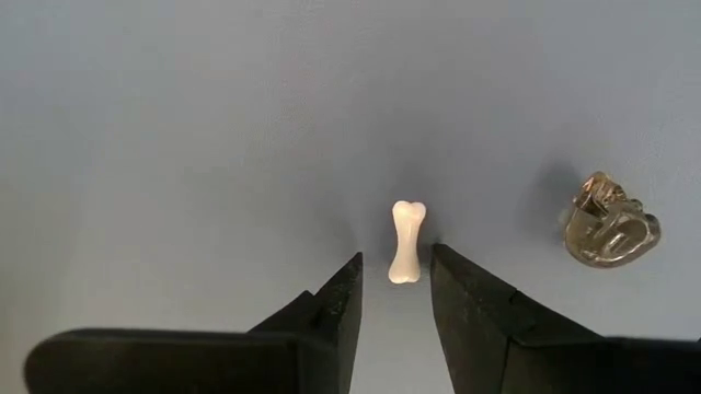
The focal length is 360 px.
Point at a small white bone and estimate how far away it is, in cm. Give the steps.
Location: (404, 241)
Endpoints: (404, 282), (410, 201)
Span in pixels = sqrt((410 - 404)**2 + (282 - 201)**2) = 81 px
Actual span ~ 2.5 cm
Depth = focal length * actual span / span in pixels = 360 * 2.5 / 81 = 11.1 cm
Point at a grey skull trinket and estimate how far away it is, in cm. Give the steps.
Location: (610, 222)
Endpoints: (581, 261), (632, 198)
Span in pixels = sqrt((632 - 581)**2 + (261 - 198)**2) = 81 px
Actual span ~ 2.1 cm
Depth = focal length * actual span / span in pixels = 360 * 2.1 / 81 = 9.3 cm
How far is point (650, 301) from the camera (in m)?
0.11
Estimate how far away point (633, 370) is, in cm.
3.7
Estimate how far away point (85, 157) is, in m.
0.10
